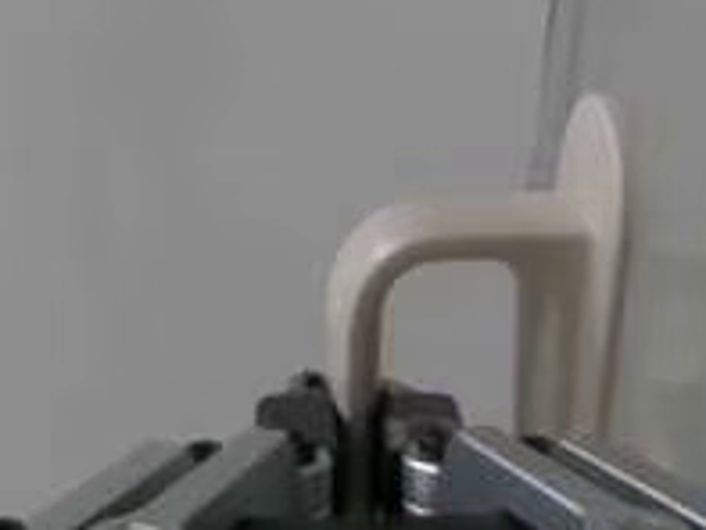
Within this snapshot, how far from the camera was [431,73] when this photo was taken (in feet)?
1.858

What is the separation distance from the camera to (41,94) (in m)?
0.558

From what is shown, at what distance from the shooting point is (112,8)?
21.75 inches

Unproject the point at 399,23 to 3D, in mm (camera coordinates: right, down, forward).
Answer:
(22, -117, 562)

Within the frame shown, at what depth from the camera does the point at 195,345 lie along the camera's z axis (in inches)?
22.72

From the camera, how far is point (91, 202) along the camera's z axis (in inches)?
22.29

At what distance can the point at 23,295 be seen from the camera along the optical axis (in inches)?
22.48

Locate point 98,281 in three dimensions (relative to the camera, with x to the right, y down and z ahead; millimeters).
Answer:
(-124, 7, 571)

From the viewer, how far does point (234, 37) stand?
1.830ft

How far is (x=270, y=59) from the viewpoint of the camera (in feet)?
1.839

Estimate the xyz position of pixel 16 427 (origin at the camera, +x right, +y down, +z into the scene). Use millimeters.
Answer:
(-165, 78, 579)

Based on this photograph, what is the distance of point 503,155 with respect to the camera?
574 mm
